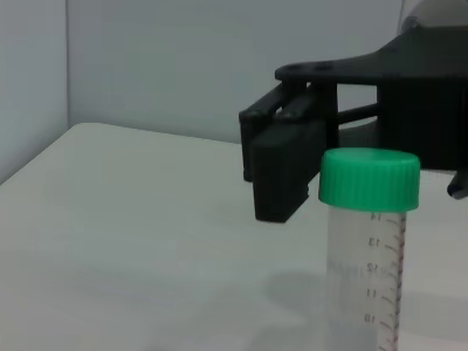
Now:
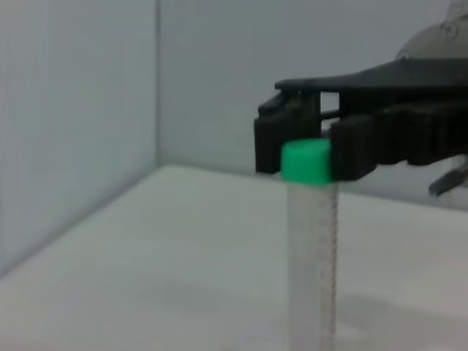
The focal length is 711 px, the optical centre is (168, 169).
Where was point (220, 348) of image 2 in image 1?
[164, 342]
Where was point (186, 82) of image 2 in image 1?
[100, 29]
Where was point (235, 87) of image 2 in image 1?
[155, 35]
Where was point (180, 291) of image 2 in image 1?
[112, 274]
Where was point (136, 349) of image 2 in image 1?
[68, 350]
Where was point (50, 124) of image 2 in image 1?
out of view
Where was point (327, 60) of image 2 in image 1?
[255, 6]
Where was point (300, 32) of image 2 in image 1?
out of view
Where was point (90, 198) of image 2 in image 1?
out of view
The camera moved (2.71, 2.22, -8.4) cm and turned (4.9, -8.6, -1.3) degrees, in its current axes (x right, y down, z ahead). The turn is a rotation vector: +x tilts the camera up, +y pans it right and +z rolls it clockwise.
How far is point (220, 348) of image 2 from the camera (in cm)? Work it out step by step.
Same point in image 1: (164, 342)
Lens distortion: small
Corrected for the turn = (164, 342) rotated by (-4.9, 8.6, 1.3) degrees = (268, 411)
Parallax in y = 411 − 348 = 63 px
Pixels from centre = 411 − 169 = 242 px
Depth = (focal length × move down − pixels from centre × move ahead) ÷ parallax = (711 × 2.22 − 242 × (-8.4)) ÷ 63 = (1578.42 − (-2032.8)) ÷ 63 = 3611.22 ÷ 63 = 57.3 cm
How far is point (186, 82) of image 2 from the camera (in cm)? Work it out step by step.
Same point in image 1: (100, 29)
Lens distortion: small
Corrected for the turn = (100, 29) rotated by (-4.9, 8.6, 1.3) degrees = (210, 91)
Parallax in x = 210 − 186 = 24 px
Pixels from centre = 210 − 168 = 42 px
Depth = (focal length × move right − pixels from centre × move ahead) ÷ parallax = (711 × 2.71 − 42 × (-8.4)) ÷ 24 = (1926.81 − (-352.8)) ÷ 24 = 2279.61 ÷ 24 = 95.0 cm
